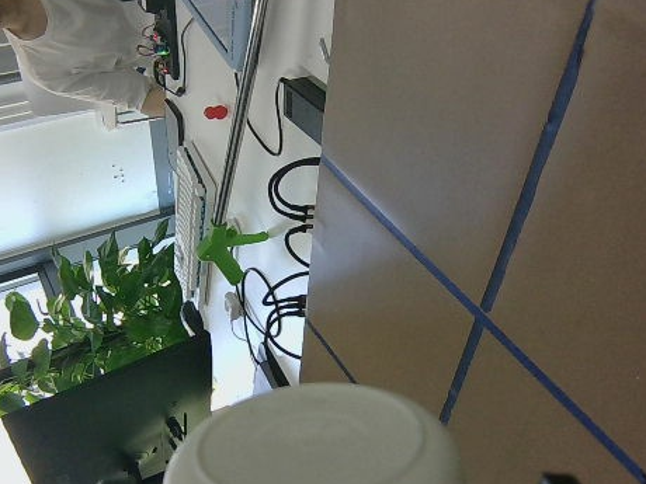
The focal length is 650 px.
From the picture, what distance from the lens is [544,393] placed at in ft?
1.558

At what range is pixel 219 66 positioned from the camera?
998mm

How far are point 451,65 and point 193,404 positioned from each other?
0.818 metres

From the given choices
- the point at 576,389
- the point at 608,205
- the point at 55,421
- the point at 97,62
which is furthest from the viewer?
the point at 97,62

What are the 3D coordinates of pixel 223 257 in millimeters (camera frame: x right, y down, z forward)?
(-156, 24, 1022)

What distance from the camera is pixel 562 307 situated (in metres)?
0.435

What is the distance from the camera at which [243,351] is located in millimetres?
1317

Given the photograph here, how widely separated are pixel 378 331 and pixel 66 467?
25.08 inches

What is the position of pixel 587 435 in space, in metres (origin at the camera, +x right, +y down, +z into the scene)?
(0.179, 0.131, 0.450)

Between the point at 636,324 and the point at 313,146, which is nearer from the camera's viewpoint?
the point at 636,324

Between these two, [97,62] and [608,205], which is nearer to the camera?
[608,205]

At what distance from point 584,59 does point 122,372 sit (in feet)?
2.540

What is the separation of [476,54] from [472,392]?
10.81 inches

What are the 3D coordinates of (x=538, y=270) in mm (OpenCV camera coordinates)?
(143, 19, 442)

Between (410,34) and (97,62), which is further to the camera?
(97,62)

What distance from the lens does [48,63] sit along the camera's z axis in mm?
1466

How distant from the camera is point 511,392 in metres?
0.506

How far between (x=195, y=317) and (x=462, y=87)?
121.1 centimetres

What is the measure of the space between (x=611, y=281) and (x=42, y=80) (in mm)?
1434

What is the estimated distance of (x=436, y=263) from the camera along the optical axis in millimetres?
541

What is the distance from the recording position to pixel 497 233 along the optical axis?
46.7 cm

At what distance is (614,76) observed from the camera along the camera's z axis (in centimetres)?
35.4

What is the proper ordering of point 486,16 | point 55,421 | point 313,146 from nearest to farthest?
1. point 486,16
2. point 313,146
3. point 55,421
